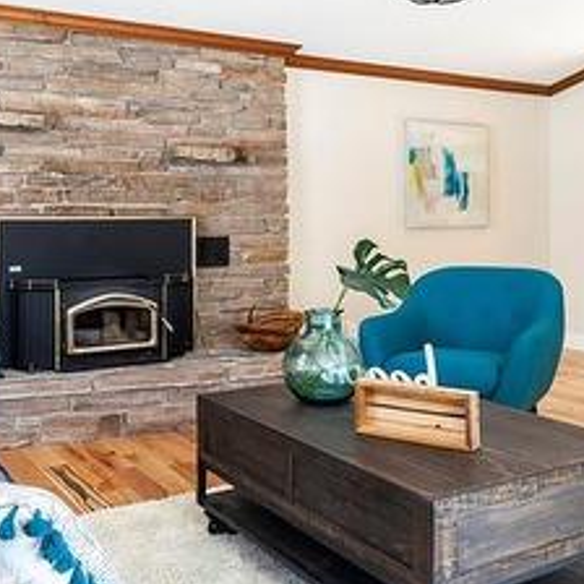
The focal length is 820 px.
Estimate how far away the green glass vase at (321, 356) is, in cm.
261.7
